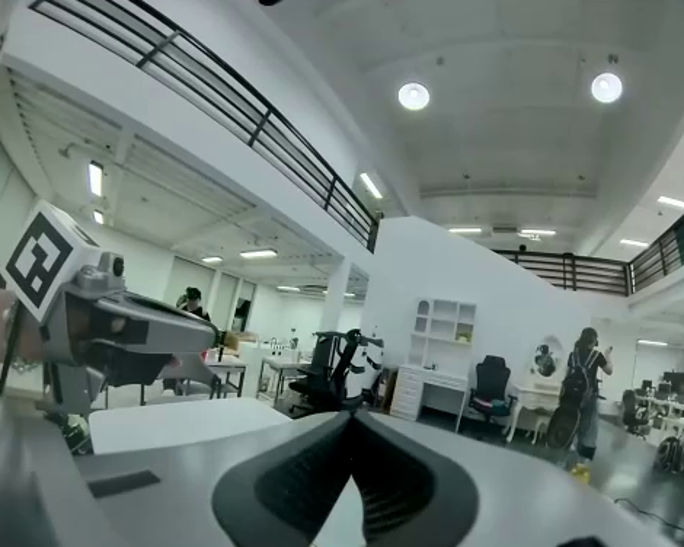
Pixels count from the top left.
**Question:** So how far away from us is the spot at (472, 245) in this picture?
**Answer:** 11.1 feet

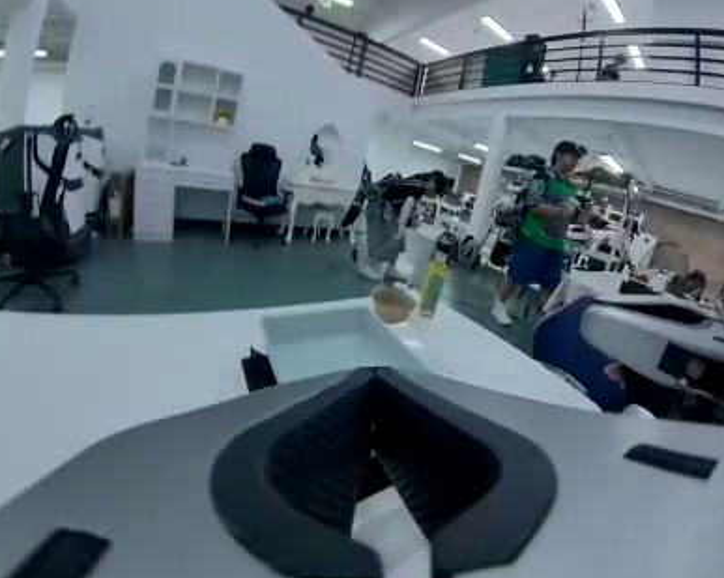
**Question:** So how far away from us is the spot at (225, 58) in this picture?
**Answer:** 7.4 feet

